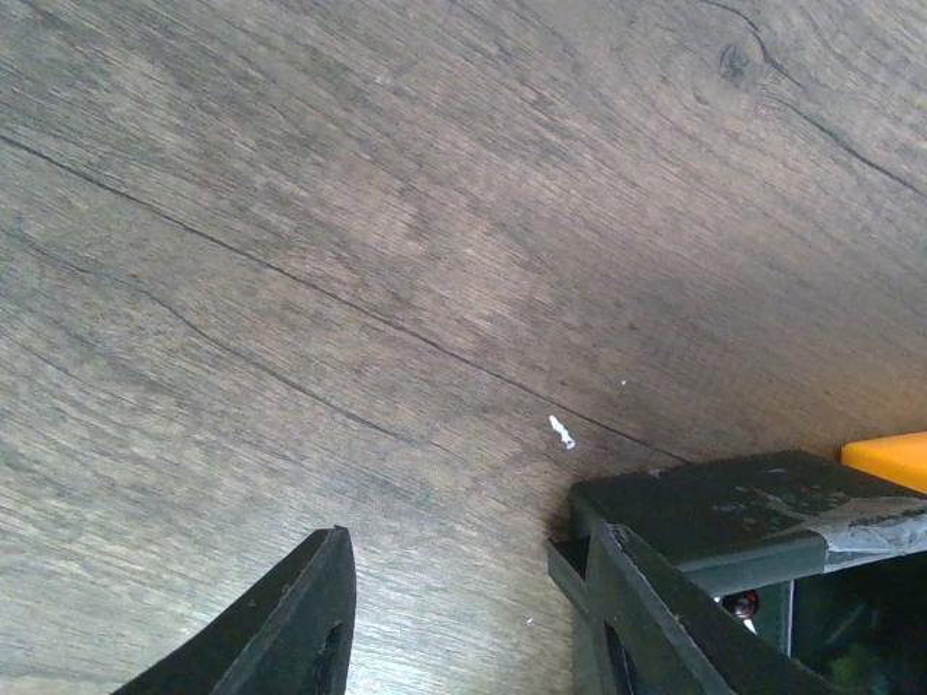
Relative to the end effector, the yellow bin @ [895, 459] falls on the right.
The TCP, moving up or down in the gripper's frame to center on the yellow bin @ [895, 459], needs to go 54 mm down.
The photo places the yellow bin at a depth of 212 mm.
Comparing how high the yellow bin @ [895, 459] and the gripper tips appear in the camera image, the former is higher.
